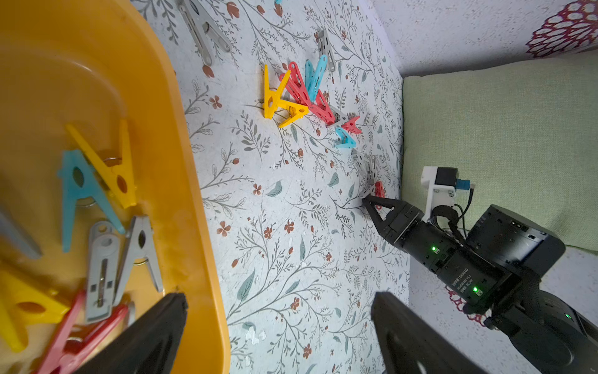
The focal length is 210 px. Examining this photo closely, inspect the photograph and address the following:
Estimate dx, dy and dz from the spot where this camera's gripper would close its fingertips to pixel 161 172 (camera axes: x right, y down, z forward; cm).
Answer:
(-8.0, -5.9, 4.2)

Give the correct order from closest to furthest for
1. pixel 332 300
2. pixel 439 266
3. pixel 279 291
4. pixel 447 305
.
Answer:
pixel 279 291
pixel 439 266
pixel 332 300
pixel 447 305

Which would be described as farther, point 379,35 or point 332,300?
point 379,35

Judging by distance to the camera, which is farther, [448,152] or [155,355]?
[448,152]

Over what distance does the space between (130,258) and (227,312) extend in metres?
0.108

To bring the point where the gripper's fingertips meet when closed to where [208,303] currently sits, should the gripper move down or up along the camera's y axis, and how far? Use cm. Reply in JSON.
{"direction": "down", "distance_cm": 2.1}

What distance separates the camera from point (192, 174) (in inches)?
4.86

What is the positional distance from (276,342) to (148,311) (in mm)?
225

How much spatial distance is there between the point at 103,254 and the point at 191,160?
73 millimetres

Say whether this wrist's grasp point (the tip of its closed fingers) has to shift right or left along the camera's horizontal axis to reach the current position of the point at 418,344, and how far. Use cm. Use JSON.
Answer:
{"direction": "right", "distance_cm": 4.5}

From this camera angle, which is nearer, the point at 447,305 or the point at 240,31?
the point at 240,31

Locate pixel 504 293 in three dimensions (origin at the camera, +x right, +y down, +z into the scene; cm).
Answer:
(26.8, 12.2, 25.2)

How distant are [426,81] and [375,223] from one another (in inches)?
17.42

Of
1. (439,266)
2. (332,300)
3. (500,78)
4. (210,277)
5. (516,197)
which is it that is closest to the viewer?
(210,277)

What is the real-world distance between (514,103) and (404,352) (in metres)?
0.643

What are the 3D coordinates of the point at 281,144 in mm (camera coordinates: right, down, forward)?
(-4, -49, 264)

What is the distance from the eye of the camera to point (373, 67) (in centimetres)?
47.0

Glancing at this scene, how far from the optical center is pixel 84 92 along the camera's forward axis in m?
0.133

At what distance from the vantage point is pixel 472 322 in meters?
0.561

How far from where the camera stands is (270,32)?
257 millimetres

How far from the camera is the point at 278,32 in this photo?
0.266 metres

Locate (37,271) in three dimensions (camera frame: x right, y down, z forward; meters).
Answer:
(-0.141, 0.046, 0.119)

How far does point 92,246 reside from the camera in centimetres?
11.9

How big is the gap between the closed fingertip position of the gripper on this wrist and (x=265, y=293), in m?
0.163

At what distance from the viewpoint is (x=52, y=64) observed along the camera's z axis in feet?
0.404

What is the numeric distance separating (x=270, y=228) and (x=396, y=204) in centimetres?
23.6

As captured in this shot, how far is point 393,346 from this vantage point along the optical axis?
0.080m
